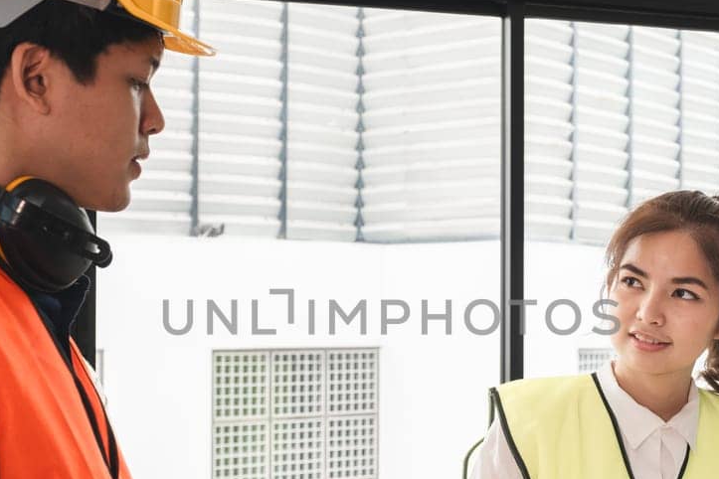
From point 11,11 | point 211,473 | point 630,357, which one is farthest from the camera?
point 211,473

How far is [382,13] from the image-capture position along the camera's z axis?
2787 millimetres

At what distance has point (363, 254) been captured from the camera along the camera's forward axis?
2.76 m

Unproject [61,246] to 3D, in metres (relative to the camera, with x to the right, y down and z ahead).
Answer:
(-0.27, 0.01, 1.07)

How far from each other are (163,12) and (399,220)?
165cm

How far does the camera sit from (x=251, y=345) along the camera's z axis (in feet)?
8.75

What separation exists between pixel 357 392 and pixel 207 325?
39 cm

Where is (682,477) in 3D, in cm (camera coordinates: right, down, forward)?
(48, 35, 169)

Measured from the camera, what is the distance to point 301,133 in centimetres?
272

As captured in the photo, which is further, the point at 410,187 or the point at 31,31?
the point at 410,187

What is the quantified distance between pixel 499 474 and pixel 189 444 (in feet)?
3.65

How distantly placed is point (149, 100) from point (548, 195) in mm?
1851

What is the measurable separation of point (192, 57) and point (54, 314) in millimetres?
1619

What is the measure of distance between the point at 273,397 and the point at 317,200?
1.54 ft

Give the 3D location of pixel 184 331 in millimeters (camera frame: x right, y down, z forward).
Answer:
(-394, 208, 2627)

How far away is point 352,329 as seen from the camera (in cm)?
275

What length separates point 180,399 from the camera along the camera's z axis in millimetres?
2616

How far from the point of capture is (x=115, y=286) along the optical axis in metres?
2.58

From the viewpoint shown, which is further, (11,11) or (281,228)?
(281,228)

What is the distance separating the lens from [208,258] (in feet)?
8.70

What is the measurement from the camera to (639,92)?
3001mm

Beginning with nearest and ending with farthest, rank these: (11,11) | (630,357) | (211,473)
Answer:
(11,11), (630,357), (211,473)
